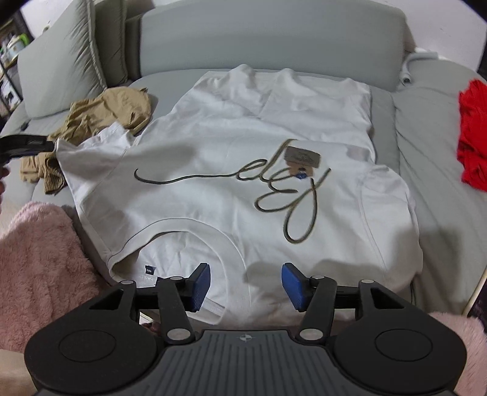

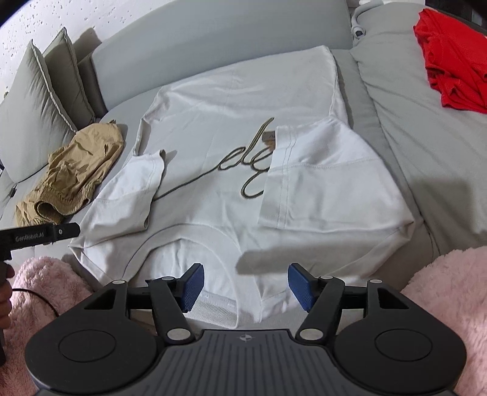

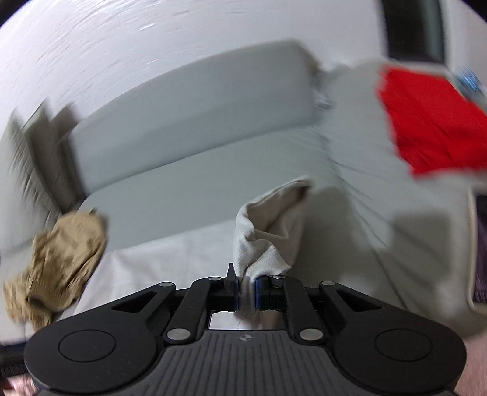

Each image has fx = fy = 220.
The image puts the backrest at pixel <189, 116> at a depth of 59.1 cm.
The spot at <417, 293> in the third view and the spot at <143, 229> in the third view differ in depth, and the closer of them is the spot at <417, 293> in the third view.
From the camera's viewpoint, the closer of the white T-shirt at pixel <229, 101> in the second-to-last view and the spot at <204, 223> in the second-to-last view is the spot at <204, 223> in the second-to-last view.
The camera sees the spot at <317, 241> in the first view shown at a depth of 21.0 cm.
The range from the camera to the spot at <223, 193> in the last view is 43.9 cm.
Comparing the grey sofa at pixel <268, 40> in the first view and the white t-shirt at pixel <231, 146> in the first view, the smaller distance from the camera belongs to the white t-shirt.
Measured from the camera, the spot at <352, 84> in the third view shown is 47.1 cm away.
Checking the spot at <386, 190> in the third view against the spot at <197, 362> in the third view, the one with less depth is the spot at <197, 362> in the third view.
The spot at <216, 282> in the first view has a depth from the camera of 20.3 cm.
